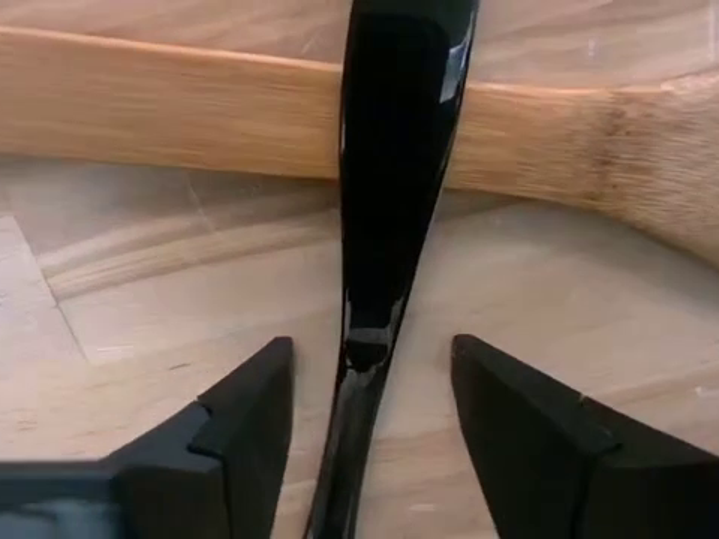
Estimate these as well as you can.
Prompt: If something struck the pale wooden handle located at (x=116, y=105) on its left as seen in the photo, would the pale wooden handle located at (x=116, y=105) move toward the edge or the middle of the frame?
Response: the middle

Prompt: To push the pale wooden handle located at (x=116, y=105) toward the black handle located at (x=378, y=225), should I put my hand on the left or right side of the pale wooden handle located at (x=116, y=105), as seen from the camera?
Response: left

